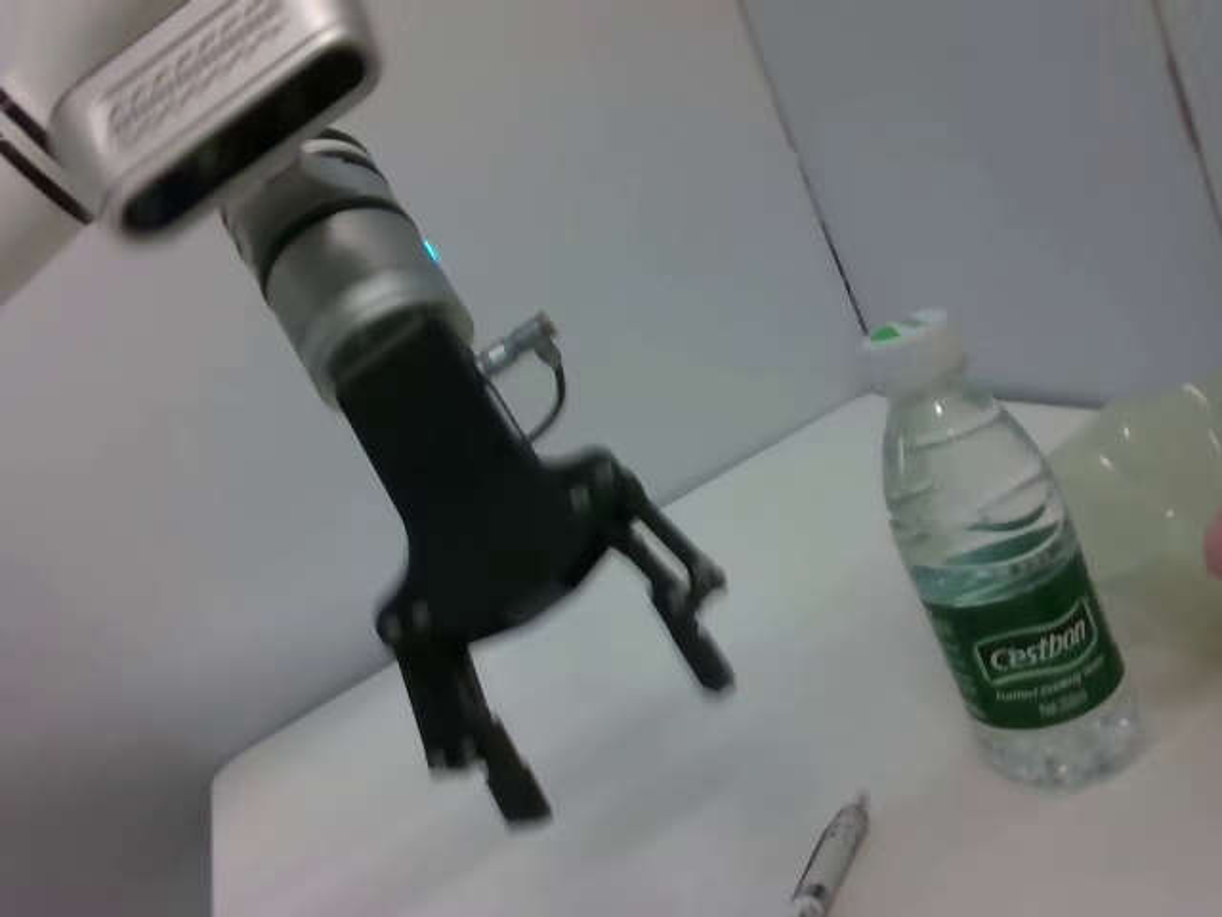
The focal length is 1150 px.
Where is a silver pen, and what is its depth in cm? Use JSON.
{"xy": [837, 845], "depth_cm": 43.5}
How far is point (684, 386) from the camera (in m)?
0.91
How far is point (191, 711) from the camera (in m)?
0.82
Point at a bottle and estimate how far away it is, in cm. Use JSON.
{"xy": [982, 530], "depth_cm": 39.0}
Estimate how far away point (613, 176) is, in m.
0.86
